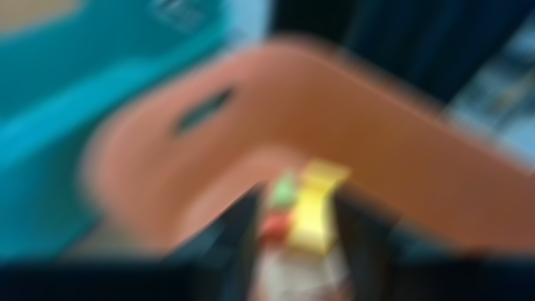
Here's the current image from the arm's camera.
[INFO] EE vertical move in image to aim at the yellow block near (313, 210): down
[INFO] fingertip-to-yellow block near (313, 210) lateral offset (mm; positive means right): 23
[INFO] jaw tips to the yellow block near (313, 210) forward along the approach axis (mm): 81
